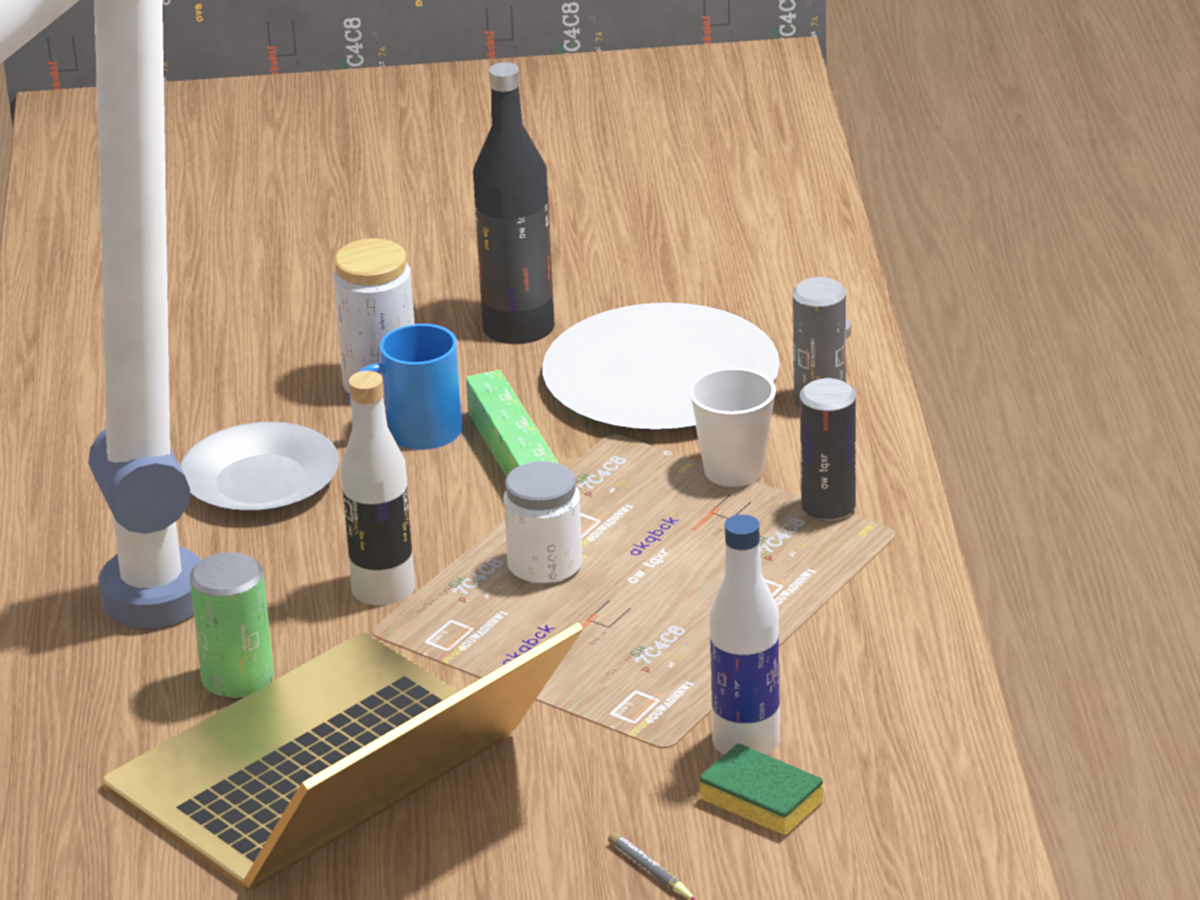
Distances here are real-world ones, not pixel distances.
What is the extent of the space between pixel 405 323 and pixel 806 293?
1.336 ft

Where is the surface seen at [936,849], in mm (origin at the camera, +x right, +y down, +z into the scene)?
(286, 340, 3214)

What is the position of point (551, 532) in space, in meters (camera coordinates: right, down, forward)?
(-0.045, 0.077, 3.522)

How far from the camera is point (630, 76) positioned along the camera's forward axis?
4.42 metres

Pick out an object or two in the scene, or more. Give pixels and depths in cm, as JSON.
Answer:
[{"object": "cup", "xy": [733, 423], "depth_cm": 363.2}]

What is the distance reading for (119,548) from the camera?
3.51 meters

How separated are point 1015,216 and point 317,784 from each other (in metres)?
2.59

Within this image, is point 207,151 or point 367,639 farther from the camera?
point 207,151

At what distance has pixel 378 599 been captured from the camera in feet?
11.62

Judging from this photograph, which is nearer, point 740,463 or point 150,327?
point 150,327

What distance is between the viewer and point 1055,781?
14.237 feet

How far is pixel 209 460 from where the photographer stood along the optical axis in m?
3.74

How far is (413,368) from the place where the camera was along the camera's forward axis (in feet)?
12.18

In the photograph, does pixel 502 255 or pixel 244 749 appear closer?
pixel 244 749

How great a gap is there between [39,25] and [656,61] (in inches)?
54.17

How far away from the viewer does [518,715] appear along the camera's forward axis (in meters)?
3.33

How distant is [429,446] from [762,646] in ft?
2.01

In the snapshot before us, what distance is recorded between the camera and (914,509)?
364.4cm
